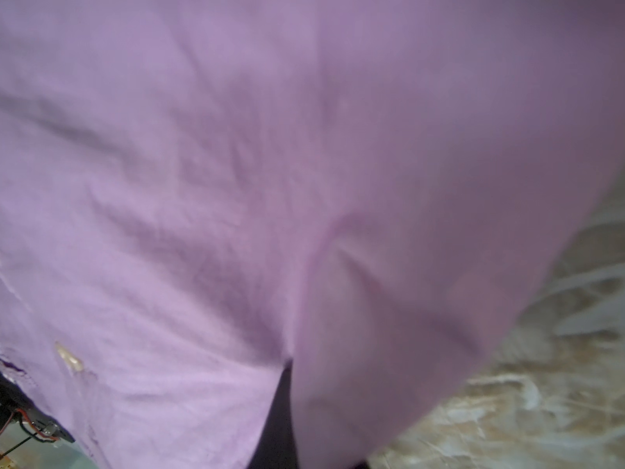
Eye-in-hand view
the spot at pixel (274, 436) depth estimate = 64 mm
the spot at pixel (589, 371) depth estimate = 83 mm
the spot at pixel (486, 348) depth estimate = 90 mm
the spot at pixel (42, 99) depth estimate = 68 mm
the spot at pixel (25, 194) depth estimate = 83 mm
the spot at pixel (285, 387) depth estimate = 81 mm
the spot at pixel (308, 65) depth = 53 mm
